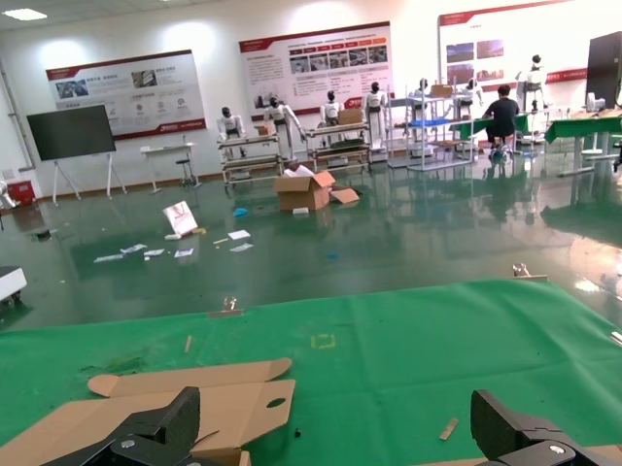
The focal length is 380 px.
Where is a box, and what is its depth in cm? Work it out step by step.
Pixel: (298, 191)
Edges: (278, 196), (328, 189)
Span in the image = sqrt((328 - 278)^2 + (196 - 189)^2) = 50 px
Real span: about 57.1 cm
Depth = focal length * real span / span in the image = 380 * 57.1 / 50 = 434.0 cm
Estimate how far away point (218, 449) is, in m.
0.373
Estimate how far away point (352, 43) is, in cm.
507.2
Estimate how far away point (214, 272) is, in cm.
299.1
